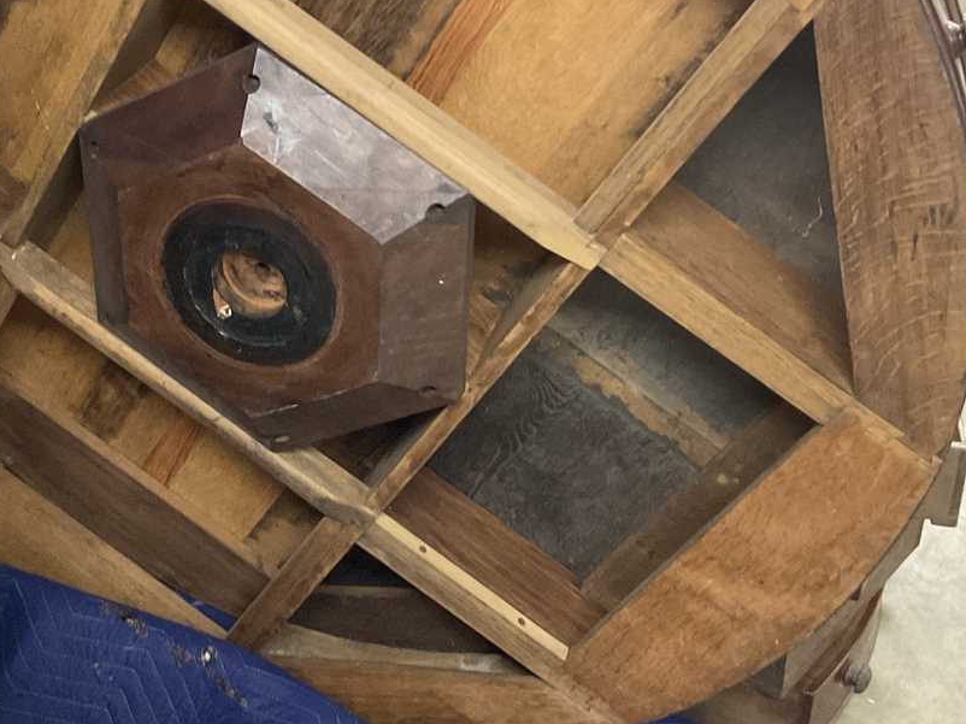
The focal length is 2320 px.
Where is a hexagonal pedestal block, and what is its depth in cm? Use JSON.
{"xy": [281, 249], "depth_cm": 215.0}
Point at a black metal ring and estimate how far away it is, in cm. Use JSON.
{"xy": [263, 245], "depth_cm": 215.6}
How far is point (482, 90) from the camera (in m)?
2.143
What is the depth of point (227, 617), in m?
2.480
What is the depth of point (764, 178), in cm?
214.7
